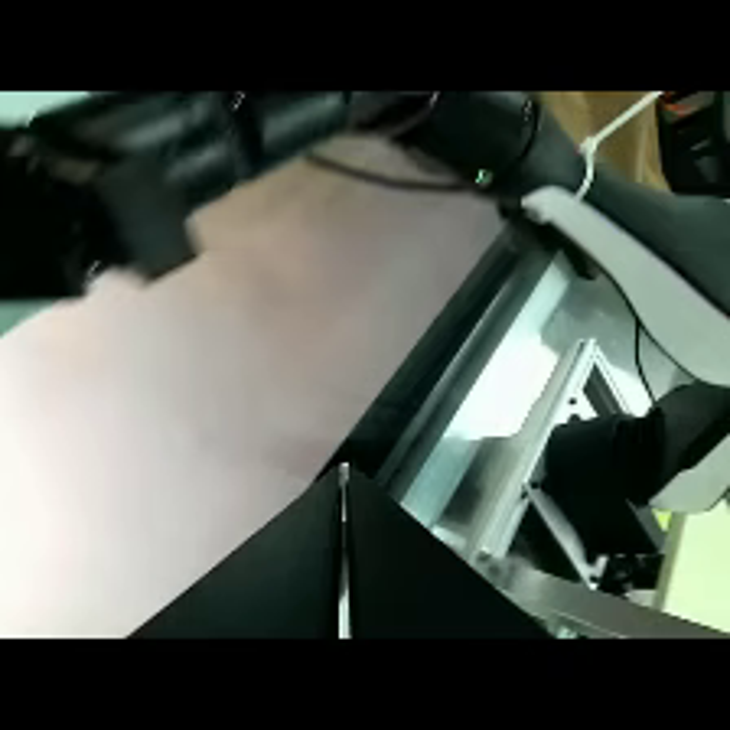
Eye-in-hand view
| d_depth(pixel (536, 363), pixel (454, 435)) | 0.128 m |
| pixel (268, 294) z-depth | 0.611 m |
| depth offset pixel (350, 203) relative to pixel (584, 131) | -0.173 m |
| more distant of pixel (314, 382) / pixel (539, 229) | pixel (539, 229) |
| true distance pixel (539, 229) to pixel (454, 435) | 0.321 m |
